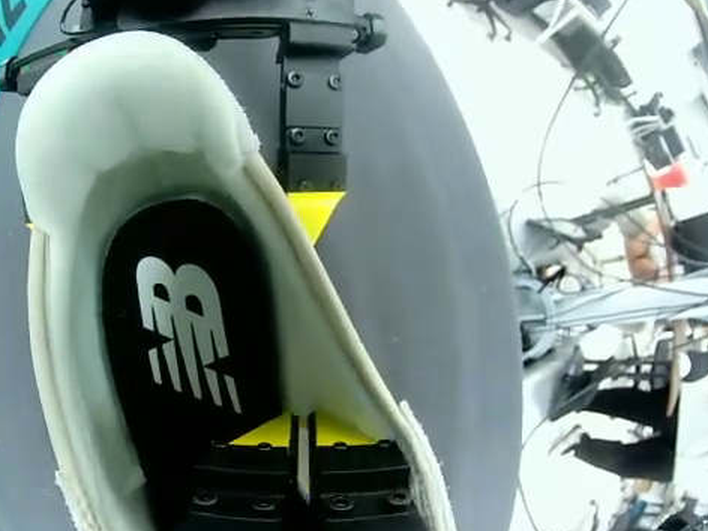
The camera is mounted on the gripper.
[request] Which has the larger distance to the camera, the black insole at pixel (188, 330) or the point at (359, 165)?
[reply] point at (359, 165)
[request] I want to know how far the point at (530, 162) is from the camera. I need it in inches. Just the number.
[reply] 41.1
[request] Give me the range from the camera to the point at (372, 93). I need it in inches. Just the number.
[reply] 7.9
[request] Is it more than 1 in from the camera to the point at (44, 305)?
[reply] yes
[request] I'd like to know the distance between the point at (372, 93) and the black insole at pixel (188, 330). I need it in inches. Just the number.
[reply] 7.5
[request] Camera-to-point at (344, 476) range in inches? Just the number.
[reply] 2.8
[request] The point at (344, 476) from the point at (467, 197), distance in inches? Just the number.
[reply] 7.6
